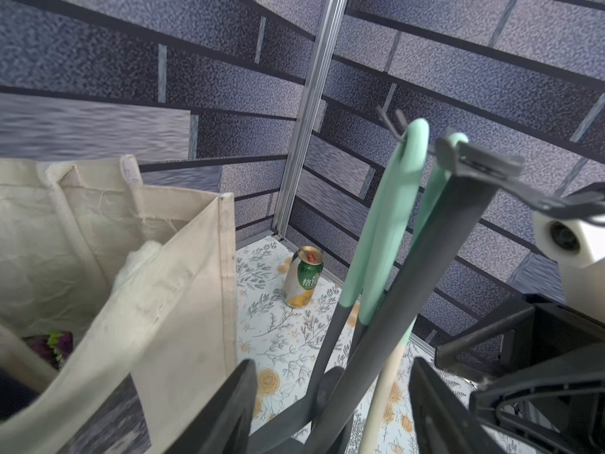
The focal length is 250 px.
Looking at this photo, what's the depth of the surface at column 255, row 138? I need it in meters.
~0.58 m
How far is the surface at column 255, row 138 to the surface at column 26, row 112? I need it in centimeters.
~34 cm
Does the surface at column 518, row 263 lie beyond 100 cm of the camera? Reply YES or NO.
NO
